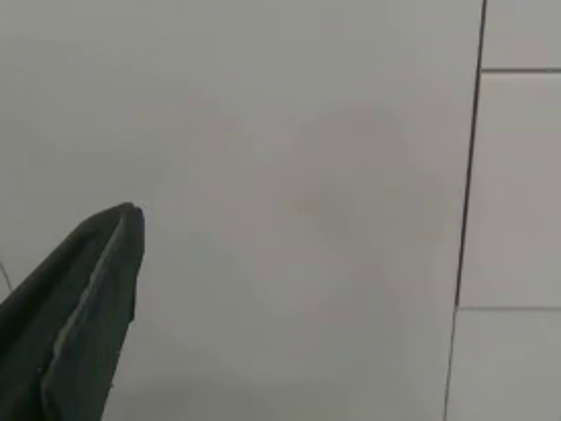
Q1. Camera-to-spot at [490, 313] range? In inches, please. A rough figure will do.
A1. About 21in.

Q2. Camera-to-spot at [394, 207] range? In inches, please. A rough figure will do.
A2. About 19in.

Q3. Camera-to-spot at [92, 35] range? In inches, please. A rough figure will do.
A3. About 17in.

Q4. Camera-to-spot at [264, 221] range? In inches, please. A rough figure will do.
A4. About 20in.

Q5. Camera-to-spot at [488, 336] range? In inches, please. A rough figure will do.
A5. About 21in.

